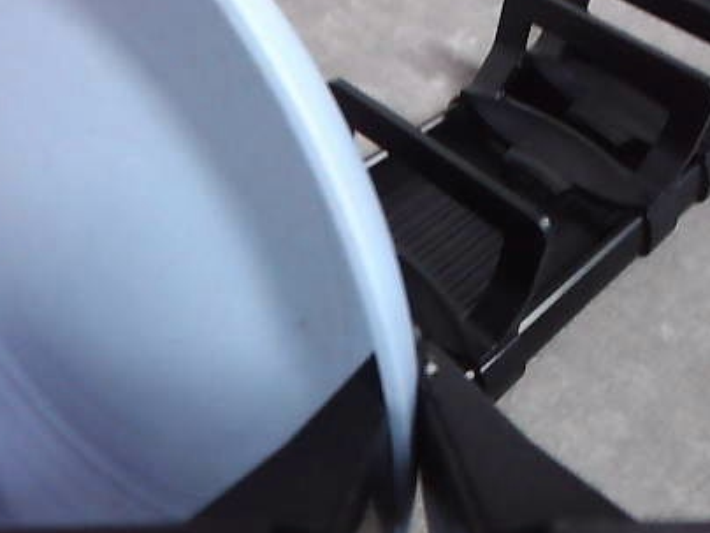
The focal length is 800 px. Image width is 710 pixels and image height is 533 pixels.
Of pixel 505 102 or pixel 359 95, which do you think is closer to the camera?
pixel 359 95

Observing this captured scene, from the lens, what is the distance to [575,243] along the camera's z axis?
13.34 inches

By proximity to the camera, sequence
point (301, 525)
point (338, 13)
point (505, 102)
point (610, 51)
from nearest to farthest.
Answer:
1. point (301, 525)
2. point (610, 51)
3. point (505, 102)
4. point (338, 13)

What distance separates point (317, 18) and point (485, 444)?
1.348 feet

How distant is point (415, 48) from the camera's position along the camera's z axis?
1.480ft

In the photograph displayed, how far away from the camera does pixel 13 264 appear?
185mm

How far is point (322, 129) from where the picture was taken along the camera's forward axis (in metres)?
0.09

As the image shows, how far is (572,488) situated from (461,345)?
8.05 inches

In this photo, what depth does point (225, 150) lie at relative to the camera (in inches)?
5.37

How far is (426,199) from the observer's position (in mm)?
353

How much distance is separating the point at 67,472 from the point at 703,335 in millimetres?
245

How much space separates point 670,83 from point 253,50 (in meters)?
0.27

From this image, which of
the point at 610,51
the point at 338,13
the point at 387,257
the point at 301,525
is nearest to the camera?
the point at 301,525

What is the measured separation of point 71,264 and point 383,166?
20.4 cm

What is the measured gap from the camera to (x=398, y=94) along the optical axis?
0.42 metres

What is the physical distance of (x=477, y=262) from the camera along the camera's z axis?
32.5 cm

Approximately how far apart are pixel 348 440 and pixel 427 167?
0.646 ft

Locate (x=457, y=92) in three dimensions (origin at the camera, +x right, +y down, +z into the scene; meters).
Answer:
(0.056, -0.095, 0.425)

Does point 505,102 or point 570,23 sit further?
point 505,102

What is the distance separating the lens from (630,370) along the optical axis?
0.31 metres

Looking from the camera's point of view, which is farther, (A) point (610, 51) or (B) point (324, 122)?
(A) point (610, 51)

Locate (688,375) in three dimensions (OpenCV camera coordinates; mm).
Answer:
(131, 43, 311)

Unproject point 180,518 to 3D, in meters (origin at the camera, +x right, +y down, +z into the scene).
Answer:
(-0.038, 0.054, 0.181)
